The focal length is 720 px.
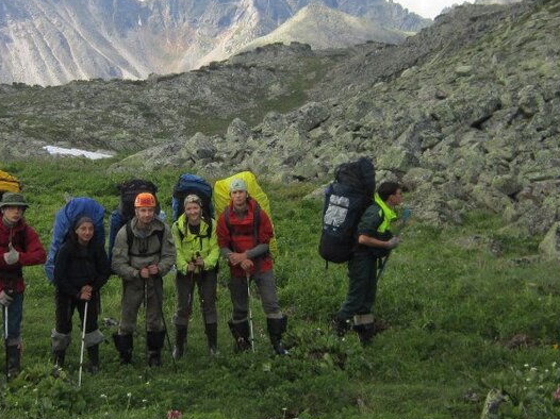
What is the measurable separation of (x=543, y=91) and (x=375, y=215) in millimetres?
20433

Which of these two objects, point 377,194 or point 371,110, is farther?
point 371,110

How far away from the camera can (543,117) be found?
87.7ft

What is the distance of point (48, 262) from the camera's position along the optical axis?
36.1ft

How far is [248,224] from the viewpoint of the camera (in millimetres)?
11901

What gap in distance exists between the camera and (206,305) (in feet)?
39.7

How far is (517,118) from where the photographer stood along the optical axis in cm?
2835

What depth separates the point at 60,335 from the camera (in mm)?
11289

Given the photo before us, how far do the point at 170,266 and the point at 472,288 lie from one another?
20.0ft

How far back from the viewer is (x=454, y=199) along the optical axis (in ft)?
71.9

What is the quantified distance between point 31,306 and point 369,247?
299 inches

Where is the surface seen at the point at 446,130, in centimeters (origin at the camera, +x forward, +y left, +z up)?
(2973, -642, 320)

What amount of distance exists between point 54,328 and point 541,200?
13562mm

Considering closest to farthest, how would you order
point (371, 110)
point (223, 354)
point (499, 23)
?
point (223, 354) < point (371, 110) < point (499, 23)

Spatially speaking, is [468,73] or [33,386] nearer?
[33,386]

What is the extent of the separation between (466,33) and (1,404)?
73.2 meters

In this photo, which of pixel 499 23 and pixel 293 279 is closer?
pixel 293 279

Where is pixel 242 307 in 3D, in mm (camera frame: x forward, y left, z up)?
(12240, 673, -1615)

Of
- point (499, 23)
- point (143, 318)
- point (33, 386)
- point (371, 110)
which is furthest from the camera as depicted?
point (499, 23)

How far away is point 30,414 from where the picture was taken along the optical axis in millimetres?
9354

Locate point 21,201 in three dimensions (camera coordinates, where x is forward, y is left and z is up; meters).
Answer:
(10.47, 3.89, 0.11)

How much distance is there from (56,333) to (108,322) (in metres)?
2.90

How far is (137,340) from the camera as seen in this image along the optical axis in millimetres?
13074
